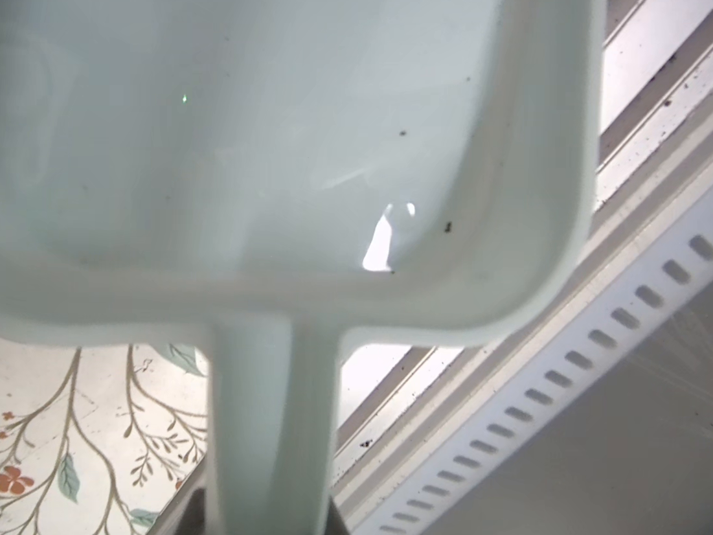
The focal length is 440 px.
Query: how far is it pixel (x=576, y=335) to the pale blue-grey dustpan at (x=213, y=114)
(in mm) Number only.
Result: 169
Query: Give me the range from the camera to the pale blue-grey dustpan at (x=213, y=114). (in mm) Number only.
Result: 91
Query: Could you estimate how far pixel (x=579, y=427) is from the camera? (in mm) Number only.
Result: 236
